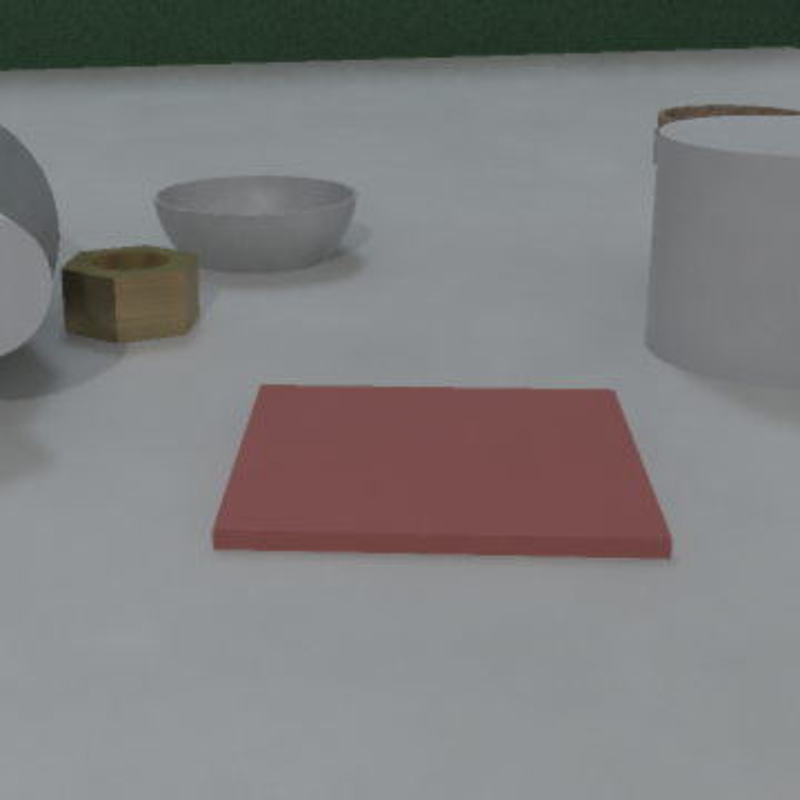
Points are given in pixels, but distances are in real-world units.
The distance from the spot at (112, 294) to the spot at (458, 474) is 5 inches.
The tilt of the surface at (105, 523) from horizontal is 0°.
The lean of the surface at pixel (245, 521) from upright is 88°.
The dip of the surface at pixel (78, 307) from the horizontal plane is 90°.
